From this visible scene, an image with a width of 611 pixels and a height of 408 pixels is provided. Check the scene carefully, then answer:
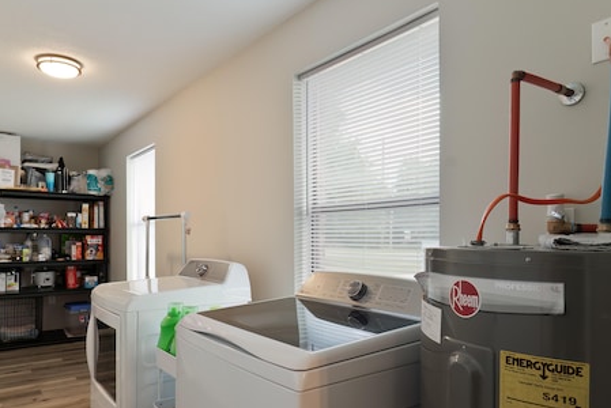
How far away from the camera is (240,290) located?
7.39 feet

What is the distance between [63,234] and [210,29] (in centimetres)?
372

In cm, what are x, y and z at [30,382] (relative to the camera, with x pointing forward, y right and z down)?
(325, -224, 146)

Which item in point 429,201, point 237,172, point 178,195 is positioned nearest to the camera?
point 429,201

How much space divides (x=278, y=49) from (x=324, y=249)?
1.09 m

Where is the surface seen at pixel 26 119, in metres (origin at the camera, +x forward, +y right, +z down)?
(3.94, -2.66, -0.81)

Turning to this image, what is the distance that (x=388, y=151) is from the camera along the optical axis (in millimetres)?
1802

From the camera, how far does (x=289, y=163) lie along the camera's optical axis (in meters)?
2.20

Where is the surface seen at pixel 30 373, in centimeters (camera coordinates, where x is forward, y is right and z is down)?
(348, -239, 147)

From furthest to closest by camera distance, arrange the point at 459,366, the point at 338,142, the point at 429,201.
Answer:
the point at 338,142, the point at 429,201, the point at 459,366

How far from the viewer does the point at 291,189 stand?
7.11 feet

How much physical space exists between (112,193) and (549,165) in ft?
15.0

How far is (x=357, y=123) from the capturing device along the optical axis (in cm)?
193

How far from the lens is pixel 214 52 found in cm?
258

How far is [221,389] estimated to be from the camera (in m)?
1.16

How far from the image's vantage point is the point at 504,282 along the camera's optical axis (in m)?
0.80

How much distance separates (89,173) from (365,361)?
4512mm

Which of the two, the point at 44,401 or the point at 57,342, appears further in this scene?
the point at 57,342

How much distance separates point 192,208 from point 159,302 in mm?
1203

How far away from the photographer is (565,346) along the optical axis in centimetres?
74

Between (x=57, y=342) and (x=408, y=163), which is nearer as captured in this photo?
(x=408, y=163)

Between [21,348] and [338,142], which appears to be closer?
[338,142]

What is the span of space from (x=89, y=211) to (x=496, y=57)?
4.68 m
